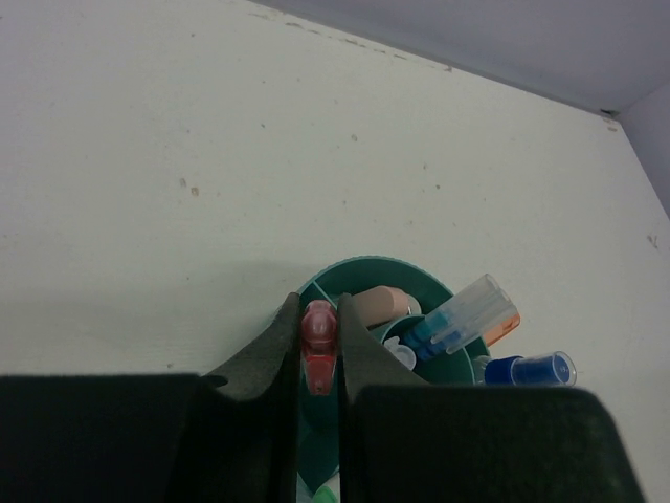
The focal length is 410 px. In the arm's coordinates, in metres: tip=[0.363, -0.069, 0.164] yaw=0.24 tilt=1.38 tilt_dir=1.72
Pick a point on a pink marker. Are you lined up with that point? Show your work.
Pink marker: at (319, 320)
Going straight down, the gripper lands at: (226, 395)
Gap right in the image ≈ -0.011 m, ignoring height (the point only appears right of the landing spot because of the viewpoint)
Gap up in the image ≈ -0.010 m, ignoring height (the point only appears above the landing spot because of the viewpoint)
Image right, in the arm's axes = (cos(yaw), sin(yaw)) = (cos(0.24), sin(0.24)) = (0.971, 0.238)
Image up, in the arm's axes = (-sin(yaw), cos(yaw)) = (-0.238, 0.971)
Move = gap right × image right + gap up × image up = -0.011 × (0.971, 0.238) + (-0.010) × (-0.238, 0.971) = (-0.008, -0.012) m
Goal = tip + move = (0.363, -0.069) + (-0.008, -0.012) = (0.355, -0.081) m
Length of the move = √((-0.008)² + (-0.012)²) = 0.014 m
Lined up (within 0.02 m)? 0.014 < 0.02, so yes
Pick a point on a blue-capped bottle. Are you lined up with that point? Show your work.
Blue-capped bottle: at (552, 369)
Going straight down, the gripper lands at: (226, 395)
Gap right in the image ≈ 0.119 m
Gap up in the image ≈ -0.004 m
Image right, in the arm's axes = (cos(yaw), sin(yaw)) = (cos(0.24), sin(0.24)) = (0.971, 0.238)
Image up, in the arm's axes = (-sin(yaw), cos(yaw)) = (-0.238, 0.971)
Move = gap right × image right + gap up × image up = 0.119 × (0.971, 0.238) + (-0.004) × (-0.238, 0.971) = (0.117, 0.024) m
Goal = tip + move = (0.363, -0.069) + (0.117, 0.024) = (0.480, -0.045) m
Length of the move = √(0.117² + 0.024²) = 0.119 m
Lined up (within 0.02 m)? 0.119 ≥ 0.02, so no
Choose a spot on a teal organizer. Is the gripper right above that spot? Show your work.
Teal organizer: at (357, 275)
Going straight down, the gripper lands at: (226, 395)
Gap right in the image ≈ 0.055 m
Gap up in the image ≈ 0.063 m
Image right, in the arm's axes = (cos(yaw), sin(yaw)) = (cos(0.24), sin(0.24)) = (0.971, 0.238)
Image up, in the arm's axes = (-sin(yaw), cos(yaw)) = (-0.238, 0.971)
Move = gap right × image right + gap up × image up = 0.055 × (0.971, 0.238) + 0.063 × (-0.238, 0.971) = (0.038, 0.074) m
Goal = tip + move = (0.363, -0.069) + (0.038, 0.074) = (0.401, 0.005) m
Length of the move = √(0.038² + 0.074²) = 0.083 m
Lined up (within 0.02 m)? 0.083 ≥ 0.02, so no
